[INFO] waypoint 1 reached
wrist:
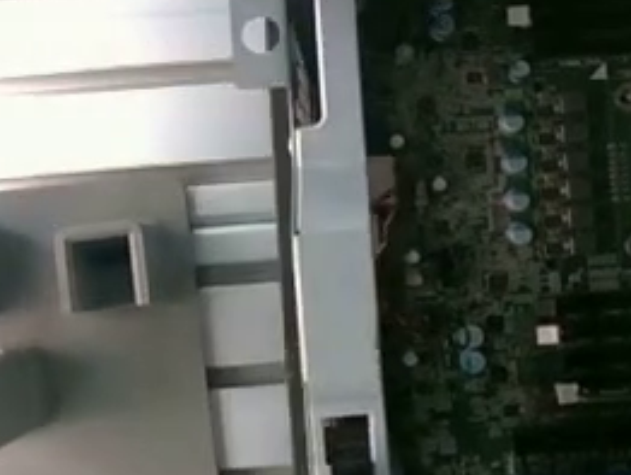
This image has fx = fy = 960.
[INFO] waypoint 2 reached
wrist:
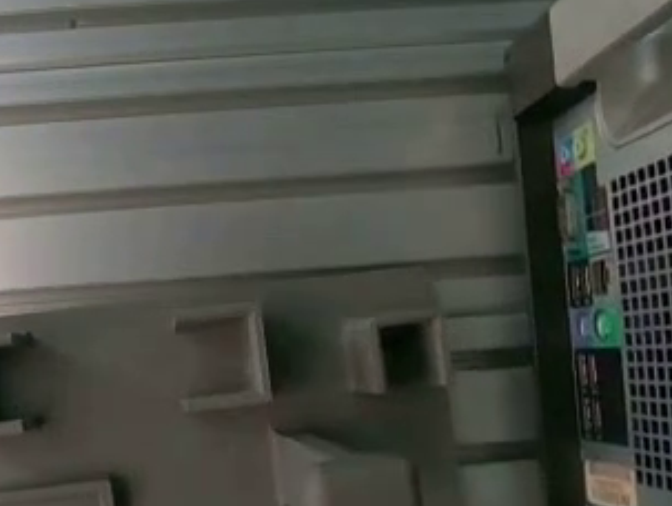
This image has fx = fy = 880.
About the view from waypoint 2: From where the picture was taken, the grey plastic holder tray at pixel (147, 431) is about 13.7 in away.
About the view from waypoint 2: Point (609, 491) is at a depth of 13.8 in.
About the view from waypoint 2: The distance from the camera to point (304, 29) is 15.4 in.
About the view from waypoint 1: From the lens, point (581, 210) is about 13.6 in away.
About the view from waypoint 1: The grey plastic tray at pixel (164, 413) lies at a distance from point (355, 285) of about 7.4 in.
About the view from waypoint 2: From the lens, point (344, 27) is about 15.5 in away.
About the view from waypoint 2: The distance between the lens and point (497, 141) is 15.7 in.
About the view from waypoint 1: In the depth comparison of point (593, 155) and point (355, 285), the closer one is point (355, 285).
